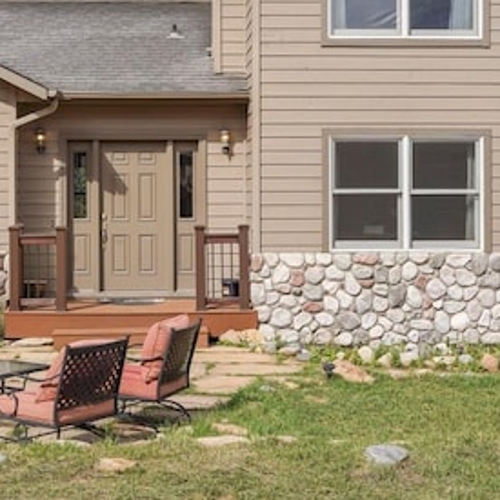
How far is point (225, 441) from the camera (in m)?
7.406
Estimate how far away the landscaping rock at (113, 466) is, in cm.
661.3
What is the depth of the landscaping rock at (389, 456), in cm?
679.3
